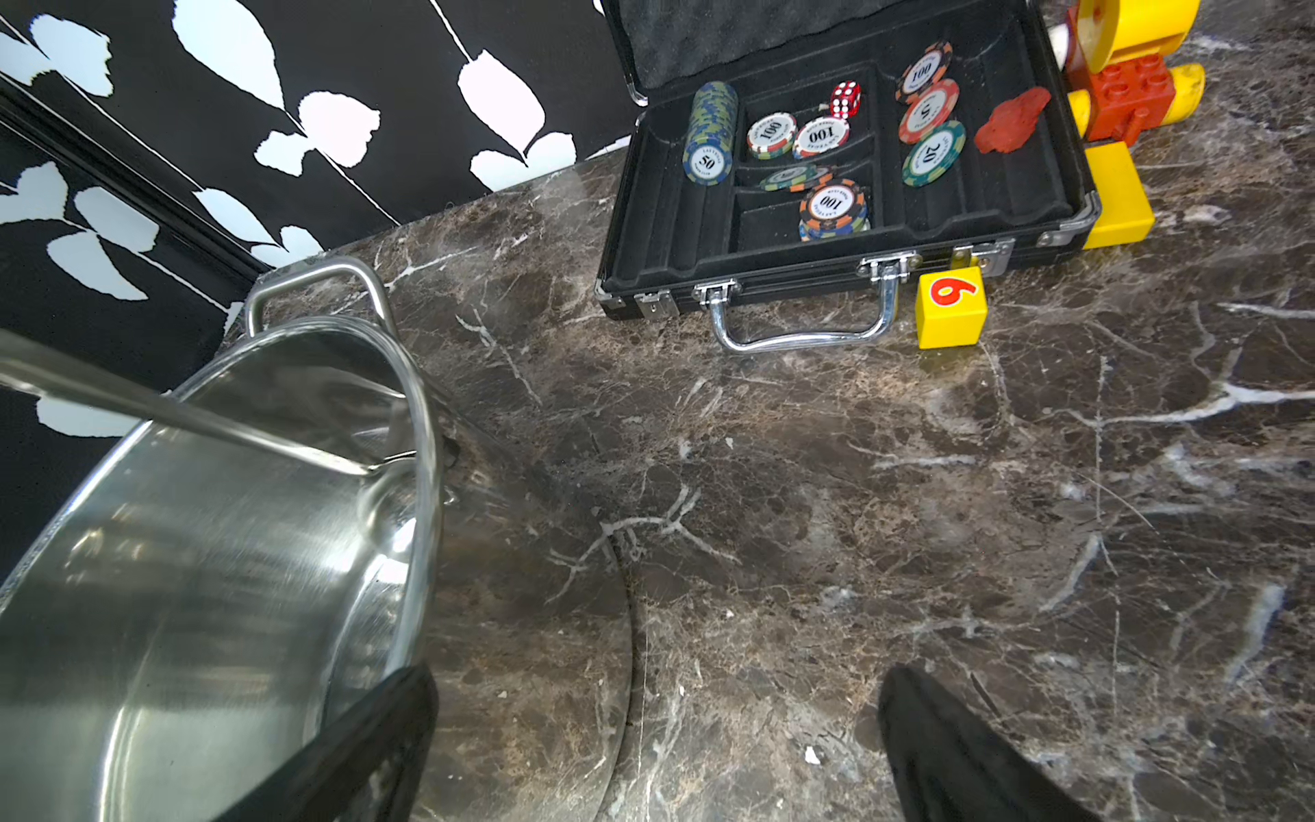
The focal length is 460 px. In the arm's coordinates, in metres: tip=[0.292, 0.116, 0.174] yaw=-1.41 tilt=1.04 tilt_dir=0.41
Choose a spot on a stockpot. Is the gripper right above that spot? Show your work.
Stockpot: at (179, 604)
Going straight down, the gripper lands at: (780, 700)
Offset right in the image ≈ -0.294 m
Offset up in the image ≈ 0.039 m
Image right, in the arm's axes = (cos(yaw), sin(yaw)) = (cos(-1.41), sin(-1.41)) = (0.160, -0.987)
Image up, in the arm's axes = (-sin(yaw), cos(yaw)) = (0.987, 0.160)
Move = offset right × image right + offset up × image up = -0.294 × (0.160, -0.987) + 0.039 × (0.987, 0.160) = (-0.009, 0.296) m
New position = tip + move = (0.292, 0.116) + (-0.009, 0.296) = (0.283, 0.412) m
Length of the move = √((-0.009)² + 0.296²) = 0.296 m
Lined up (within 0.02 m)? 0.296 ≥ 0.02, so no
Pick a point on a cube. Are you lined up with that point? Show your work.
Cube: at (948, 307)
Going straight down, the gripper lands at: (780, 700)
Offset right in the image ≈ 0.111 m
Offset up in the image ≈ 0.161 m
Image right, in the arm's axes = (cos(yaw), sin(yaw)) = (cos(-1.41), sin(-1.41)) = (0.160, -0.987)
Image up, in the arm's axes = (-sin(yaw), cos(yaw)) = (0.987, 0.160)
Move = offset right × image right + offset up × image up = 0.111 × (0.160, -0.987) + 0.161 × (0.987, 0.160) = (0.177, -0.084) m
New position = tip + move = (0.292, 0.116) + (0.177, -0.084) = (0.469, 0.032) m
Length of the move = √(0.177² + (-0.084)²) = 0.196 m
Lined up (within 0.02 m)? 0.196 ≥ 0.02, so no
